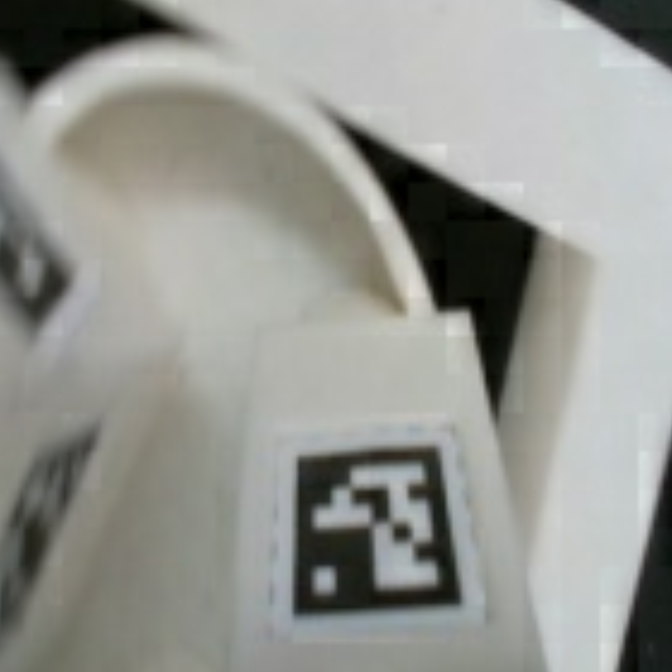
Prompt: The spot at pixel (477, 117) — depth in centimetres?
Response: 12.9 cm.

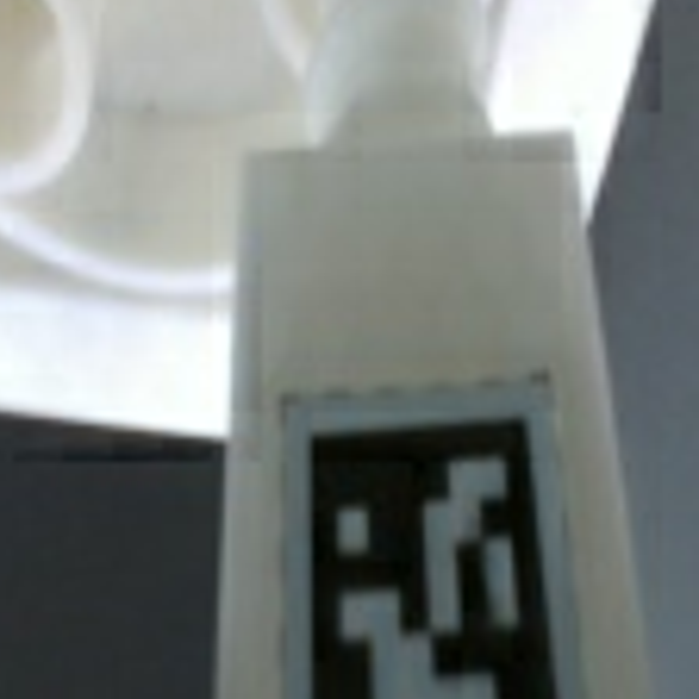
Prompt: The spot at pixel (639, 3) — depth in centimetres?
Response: 14.0 cm.

